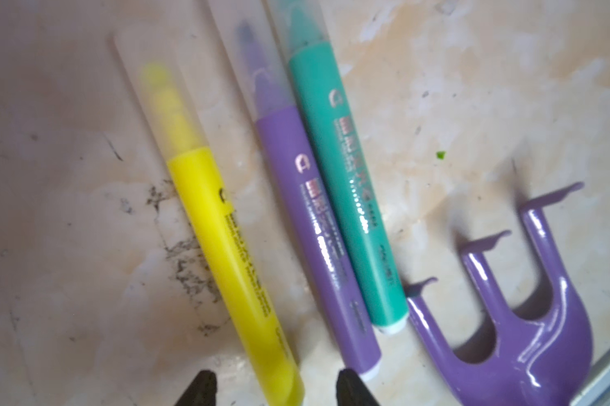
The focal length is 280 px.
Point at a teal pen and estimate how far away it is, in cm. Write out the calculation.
Position in the image: (307, 77)
Opposite edges: (318, 163), (361, 150)
Apparent span = √((361 - 318)² + (163 - 150)²) = 45 px
Real span ≈ 1.5 cm
Depth = focal length × real span / apparent span = 280 × 1.5 / 45 = 9.3 cm
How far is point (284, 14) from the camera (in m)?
0.09
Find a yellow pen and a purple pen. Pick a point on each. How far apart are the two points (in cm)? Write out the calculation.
Yellow pen: at (148, 61), depth ≈ 9.0 cm
Purple pen: at (296, 154), depth ≈ 9.0 cm
Gap in the image plane ≈ 5.6 cm
Depth gap = 9.0 - 9.0 = 0.0 cm
Distance = √(gap in the image plane² + depth gap²) = √(5.6² + 0.0²) = 5.6 cm
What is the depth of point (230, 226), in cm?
9.1
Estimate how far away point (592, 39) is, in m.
0.11
